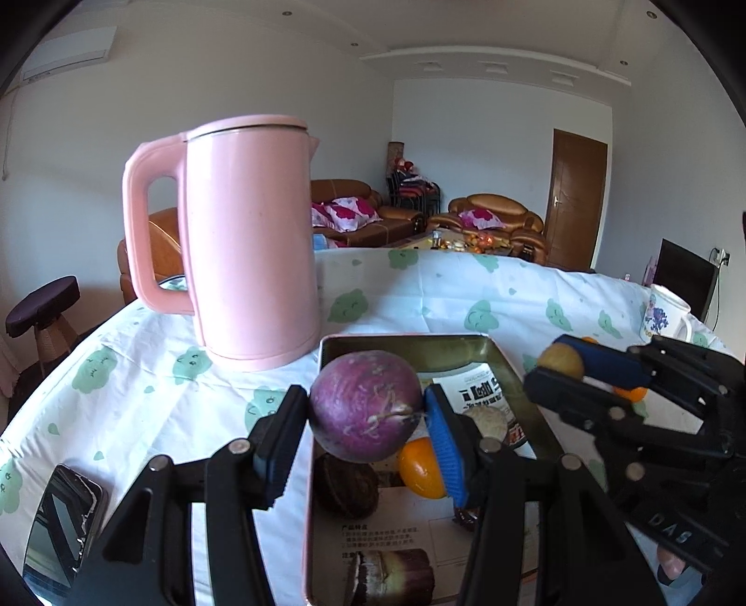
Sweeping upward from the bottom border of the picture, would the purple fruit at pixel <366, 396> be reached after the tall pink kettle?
no

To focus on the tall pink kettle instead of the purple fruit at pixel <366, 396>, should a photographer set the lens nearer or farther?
farther

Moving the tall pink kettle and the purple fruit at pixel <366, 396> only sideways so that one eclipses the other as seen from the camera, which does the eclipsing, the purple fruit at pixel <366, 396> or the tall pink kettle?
the purple fruit

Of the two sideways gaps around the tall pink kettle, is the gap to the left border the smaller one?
yes

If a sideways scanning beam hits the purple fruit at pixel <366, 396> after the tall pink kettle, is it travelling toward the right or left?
right

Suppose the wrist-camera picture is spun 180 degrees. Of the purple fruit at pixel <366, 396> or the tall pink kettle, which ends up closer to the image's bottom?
the tall pink kettle

